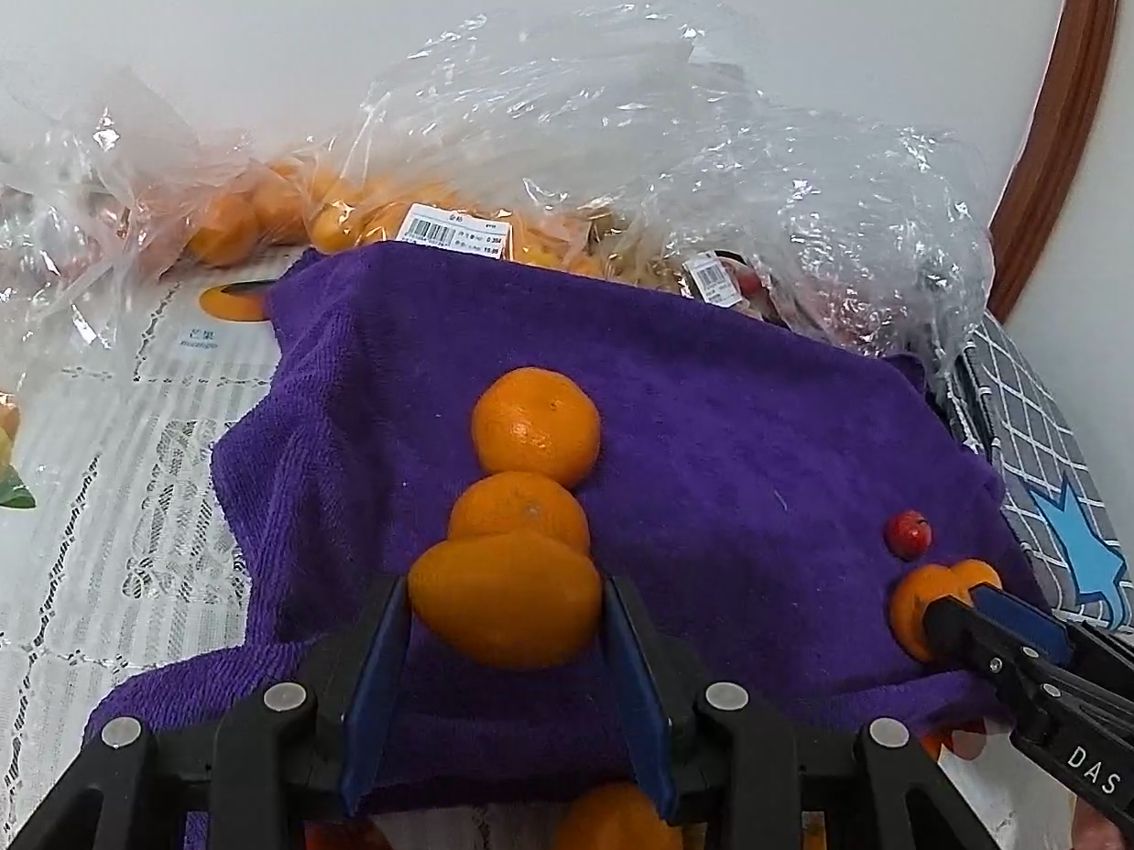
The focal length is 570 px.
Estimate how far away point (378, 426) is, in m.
0.190
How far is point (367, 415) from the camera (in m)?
0.186
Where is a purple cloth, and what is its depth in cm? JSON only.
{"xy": [759, 457], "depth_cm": 24.3}
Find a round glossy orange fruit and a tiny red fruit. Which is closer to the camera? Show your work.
Round glossy orange fruit: pixel (505, 503), depth ≈ 15.1 cm
Tiny red fruit: pixel (907, 531), depth ≈ 21.1 cm
Comparison: 15.1 < 21.1
Closer to the camera: round glossy orange fruit
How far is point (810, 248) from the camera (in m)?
0.331
